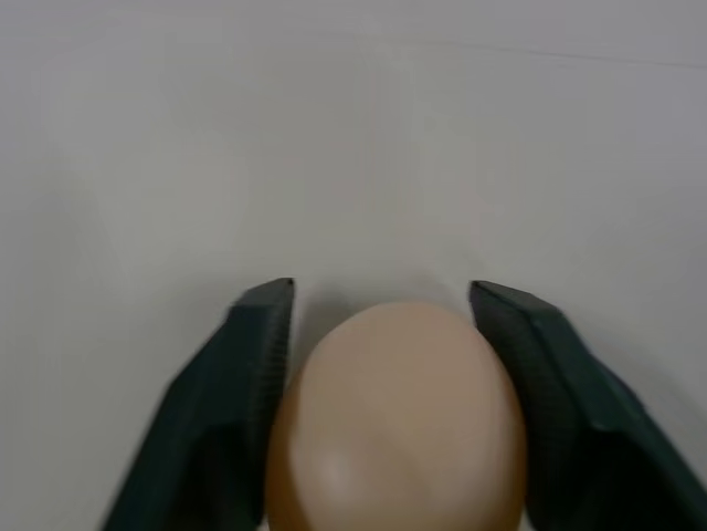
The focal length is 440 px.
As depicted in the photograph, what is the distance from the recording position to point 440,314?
0.262 feet

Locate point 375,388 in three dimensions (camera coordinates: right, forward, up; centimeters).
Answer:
(0.3, 6.6, -1.9)

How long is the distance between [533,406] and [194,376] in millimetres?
51

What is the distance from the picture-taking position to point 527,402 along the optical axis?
0.069 metres

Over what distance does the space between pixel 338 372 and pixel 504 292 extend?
37mm

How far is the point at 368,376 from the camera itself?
0.068 meters

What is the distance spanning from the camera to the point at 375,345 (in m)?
0.073

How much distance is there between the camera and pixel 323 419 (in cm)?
6.5

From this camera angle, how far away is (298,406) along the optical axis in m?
0.070

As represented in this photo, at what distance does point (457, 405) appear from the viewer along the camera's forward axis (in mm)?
65

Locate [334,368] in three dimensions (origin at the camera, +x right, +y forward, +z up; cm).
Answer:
(-0.3, 7.2, -1.7)

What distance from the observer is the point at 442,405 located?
2.55 inches

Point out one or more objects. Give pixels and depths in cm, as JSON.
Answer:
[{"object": "loose egg", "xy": [399, 427], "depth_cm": 6.3}]

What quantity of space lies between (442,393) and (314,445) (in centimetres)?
2.1
